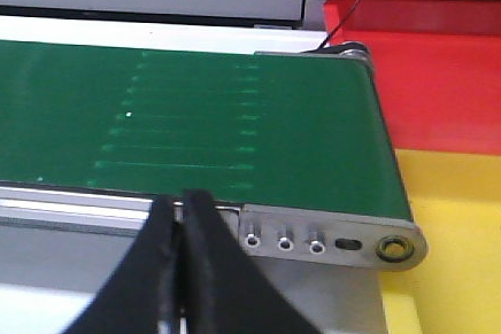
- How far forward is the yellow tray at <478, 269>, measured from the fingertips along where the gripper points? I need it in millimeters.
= 147
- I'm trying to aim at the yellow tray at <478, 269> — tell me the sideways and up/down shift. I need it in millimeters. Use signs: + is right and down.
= [158, 127]
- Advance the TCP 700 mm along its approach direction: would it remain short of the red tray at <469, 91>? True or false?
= false
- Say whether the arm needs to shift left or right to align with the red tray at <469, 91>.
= right
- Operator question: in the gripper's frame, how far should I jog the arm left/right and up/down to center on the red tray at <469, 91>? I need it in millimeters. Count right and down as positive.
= [233, 94]
